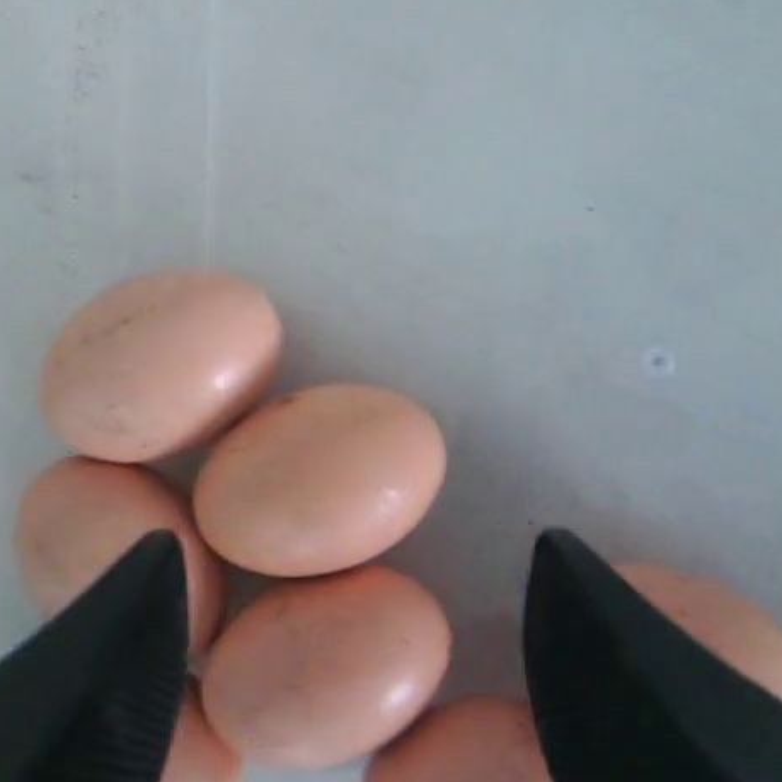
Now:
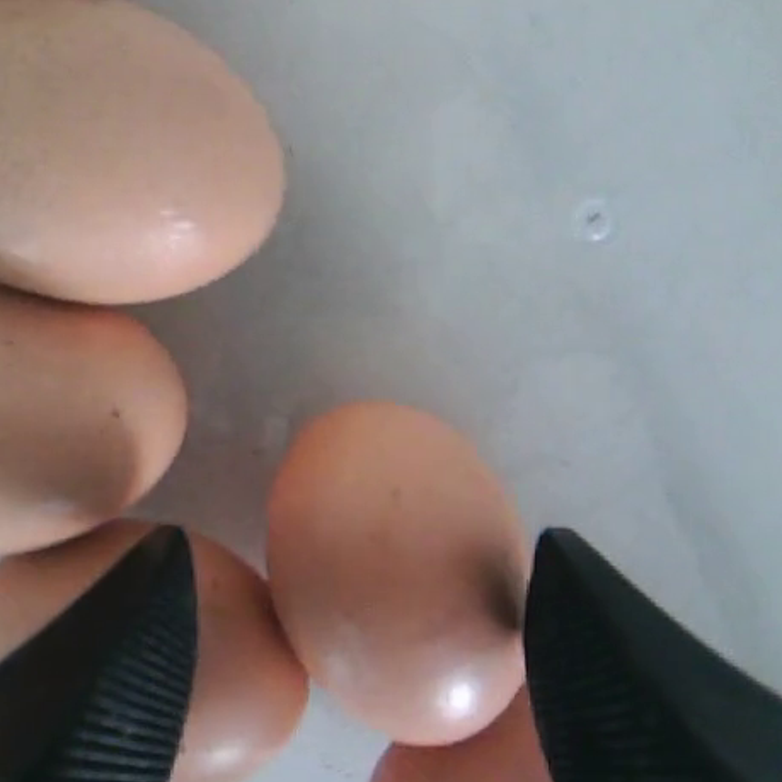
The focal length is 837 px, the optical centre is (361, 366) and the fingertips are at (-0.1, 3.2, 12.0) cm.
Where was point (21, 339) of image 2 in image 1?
[332, 607]
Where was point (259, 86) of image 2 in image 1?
[401, 387]
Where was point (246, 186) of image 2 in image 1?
[418, 449]
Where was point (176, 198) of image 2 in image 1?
[383, 481]
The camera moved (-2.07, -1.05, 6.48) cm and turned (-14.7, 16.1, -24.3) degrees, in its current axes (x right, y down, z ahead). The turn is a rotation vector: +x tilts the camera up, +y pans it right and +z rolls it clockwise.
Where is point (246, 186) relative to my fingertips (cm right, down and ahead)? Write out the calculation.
In image 1: (418, 449)
Lens distortion: small
Without the rotation = (418, 449) rotated by (14.7, -16.1, 24.3) degrees = (191, 203)
Shift in x = 191 - 246 = -55 px
Pixels from centre = 191 - 361 = -170 px
Depth = (focal length * move right - pixels from centre * move ahead) / shift = (837 * (-2.07) - (-170) * 6.48) / (-55) = (-1732.59 - (-1101.6)) / (-55) = -630.99 / (-55) = 11.5 cm
Right of the camera = (x - centre x) * depth / focal length = (246 - 361) * 11.5 / 837 = -1.6 cm
Down from the camera = (y - centre y) * depth / focal length = (186 - 366) * 11.5 / 837 = -2.5 cm
From the fingertips = (right, down, depth) - fingertips = (-1.6, -2.5, 11.5) - (-0.1, 3.2, 12.0) = (-1.5, -5.7, -0.5) cm
Would closing now pinch that exact spot? no
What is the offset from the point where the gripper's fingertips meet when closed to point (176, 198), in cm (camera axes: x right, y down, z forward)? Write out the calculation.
In image 1: (383, 481)
Lens distortion: small
Without the rotation = (383, 481) rotated by (14.7, -16.1, 24.3) degrees = (144, 218)
Shift in x = 144 - 176 = -32 px
Pixels from centre = 144 - 361 = -217 px
Depth = (focal length * move right - pixels from centre * move ahead) / shift = (837 * (-2.07) - (-217) * 6.48) / (-32) = (-1732.59 - (-1406.16)) / (-32) = -326.43 / (-32) = 10.2 cm
Right of the camera = (x - centre x) * depth / focal length = (176 - 361) * 10.2 / 837 = -2.3 cm
Down from the camera = (y - centre y) * depth / focal length = (198 - 366) * 10.2 / 837 = -2.0 cm
From the fingertips = (right, down, depth) - fingertips = (-2.3, -2.0, 10.2) - (-0.1, 3.2, 12.0) = (-2.2, -5.2, -1.8) cm
Would closing now pinch that exact spot? no
